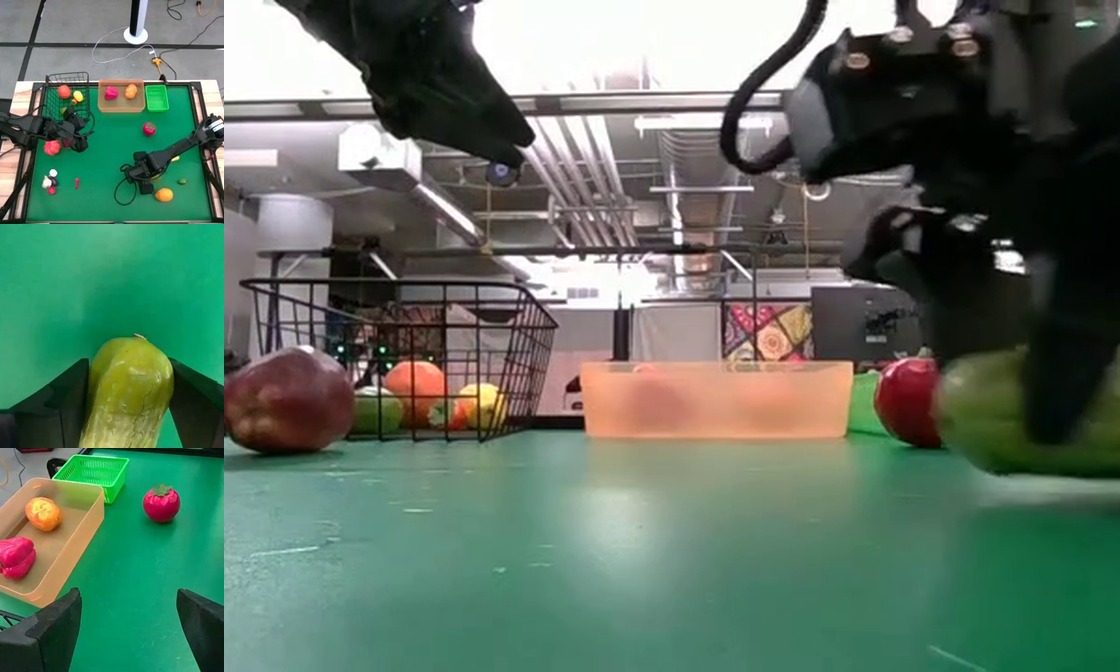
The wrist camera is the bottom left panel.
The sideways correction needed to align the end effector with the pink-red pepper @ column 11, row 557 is 7.0 inches left.
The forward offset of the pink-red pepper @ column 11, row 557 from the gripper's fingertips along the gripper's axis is 8.5 inches.
